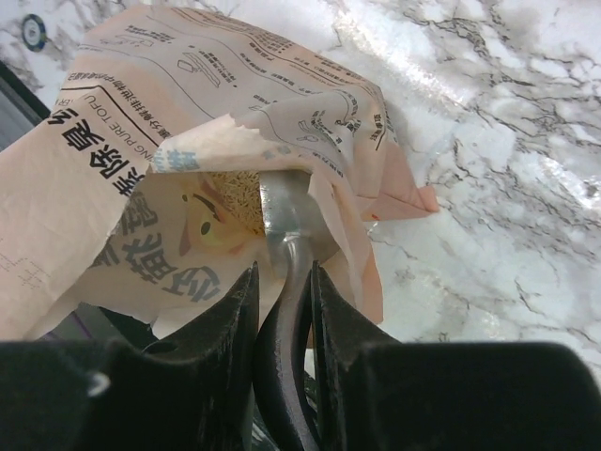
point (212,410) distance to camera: 6.7cm
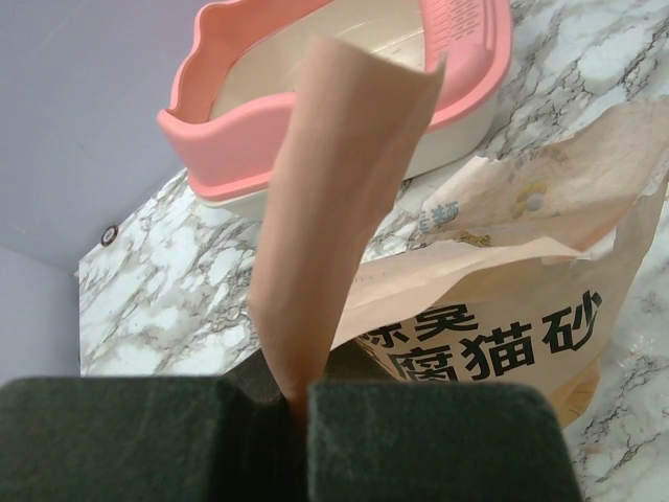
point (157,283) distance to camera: 57.0cm
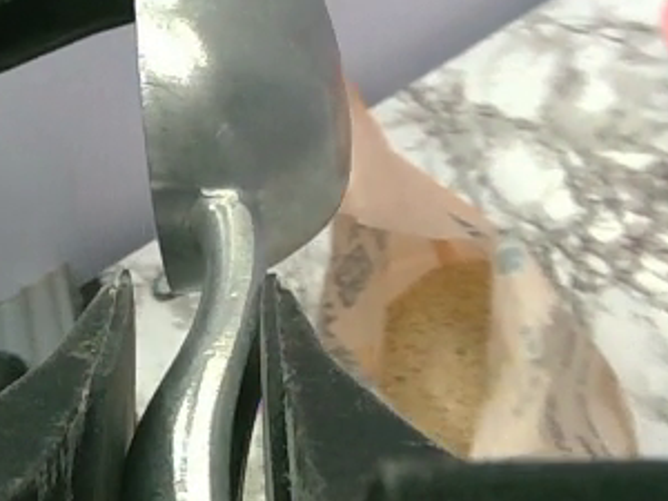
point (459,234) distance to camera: 37.0cm
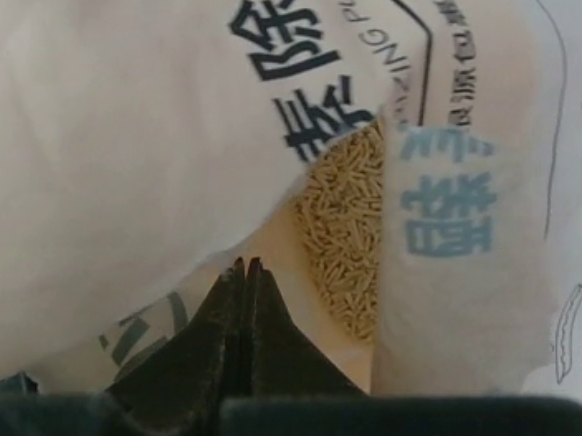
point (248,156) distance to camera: 8.0cm
